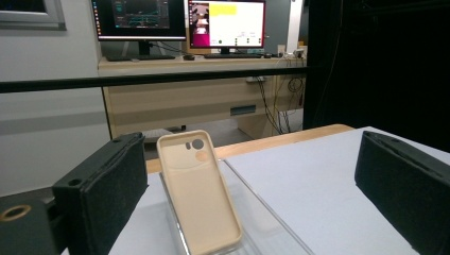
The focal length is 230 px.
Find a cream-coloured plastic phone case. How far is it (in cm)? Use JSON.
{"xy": [201, 198], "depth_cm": 31.1}
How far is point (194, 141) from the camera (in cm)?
35.9
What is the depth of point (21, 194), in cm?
127.9
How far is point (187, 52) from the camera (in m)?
1.87
